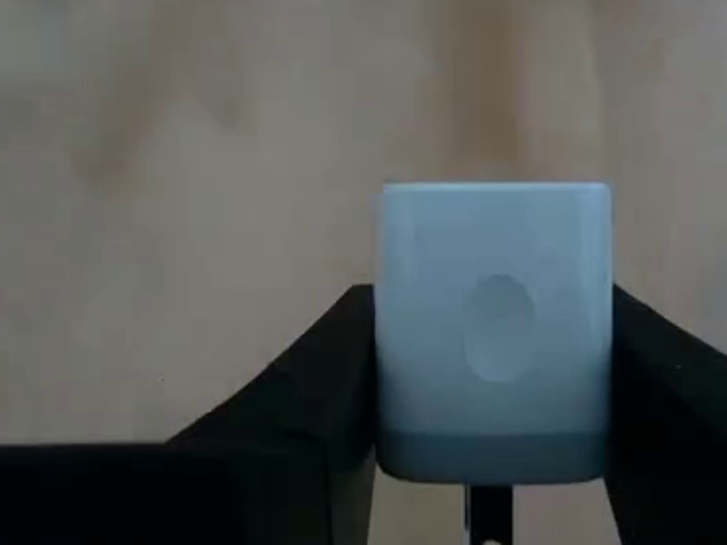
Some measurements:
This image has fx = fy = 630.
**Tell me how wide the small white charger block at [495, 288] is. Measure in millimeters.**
32

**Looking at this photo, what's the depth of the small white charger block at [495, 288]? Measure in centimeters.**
8.5

